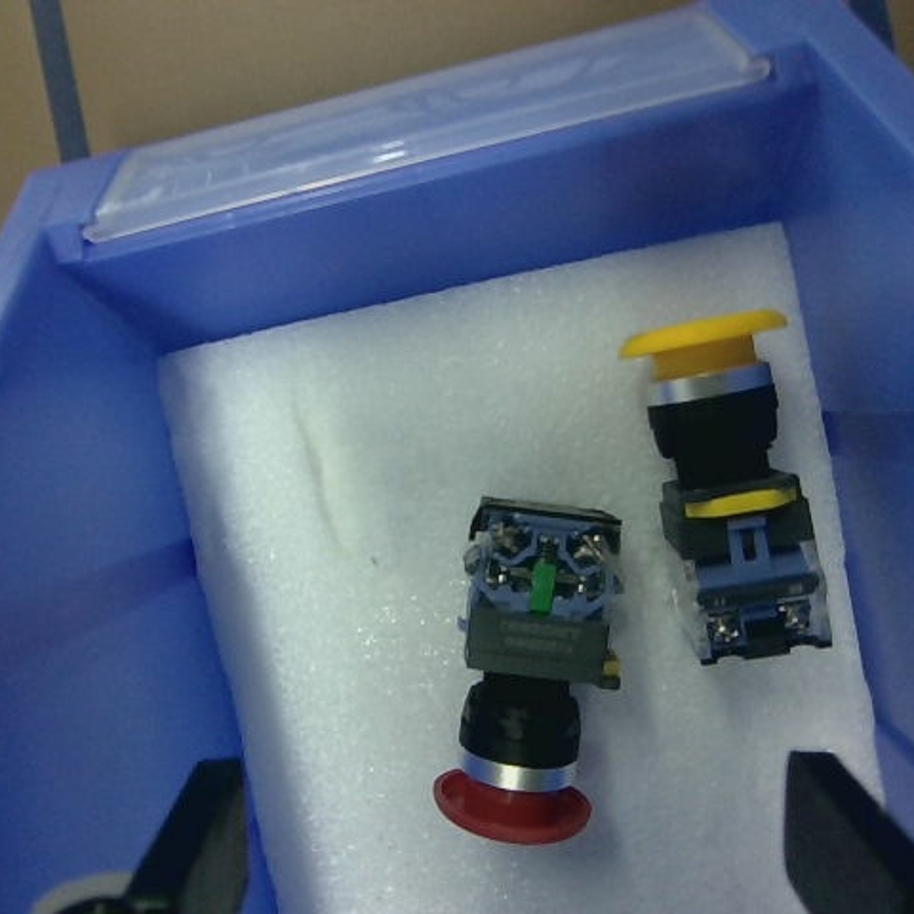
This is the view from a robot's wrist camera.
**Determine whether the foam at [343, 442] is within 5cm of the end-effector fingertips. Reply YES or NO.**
NO

